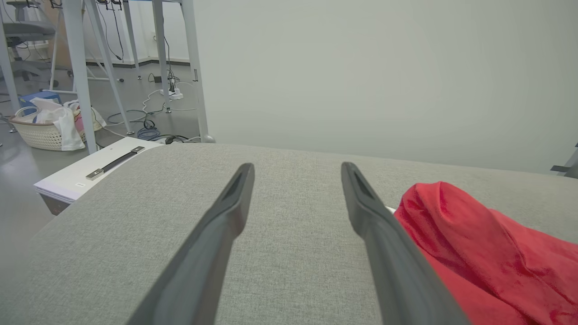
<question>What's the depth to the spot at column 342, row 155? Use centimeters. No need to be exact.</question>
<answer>47 cm</answer>
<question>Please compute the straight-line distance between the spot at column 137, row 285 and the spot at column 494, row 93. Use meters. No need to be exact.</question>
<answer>0.84 m</answer>
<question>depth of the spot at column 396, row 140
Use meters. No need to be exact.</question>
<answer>0.67 m</answer>
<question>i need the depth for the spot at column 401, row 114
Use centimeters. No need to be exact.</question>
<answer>63 cm</answer>
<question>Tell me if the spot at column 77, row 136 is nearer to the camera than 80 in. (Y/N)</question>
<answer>Y</answer>
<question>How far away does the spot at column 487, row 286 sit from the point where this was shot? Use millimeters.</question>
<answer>175 mm</answer>
